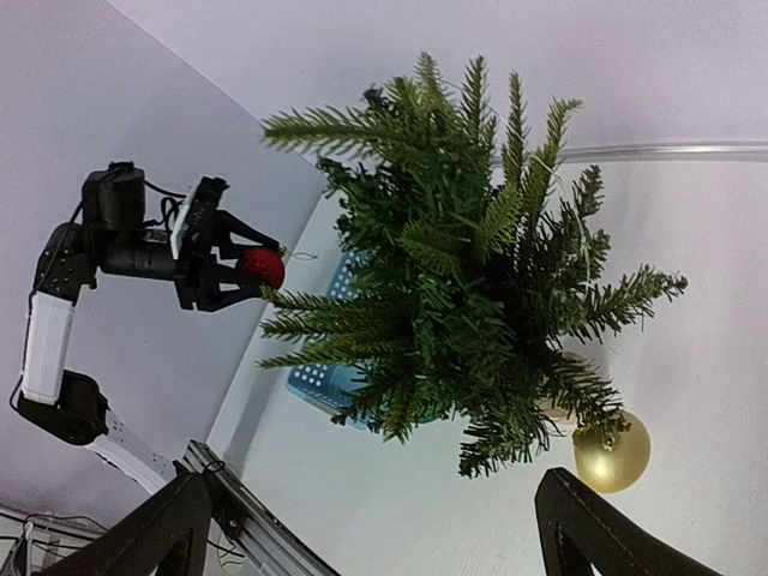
[INFO] the gold ball located at (609, 467) to the red ball located at (262, 263) straight line: 37 centimeters.
[INFO] the red ball located at (262, 263) max extent: 5 centimeters.
[INFO] foreground pick, the red ball located at (262, 263) vs the gold ball located at (609, 467): The gold ball.
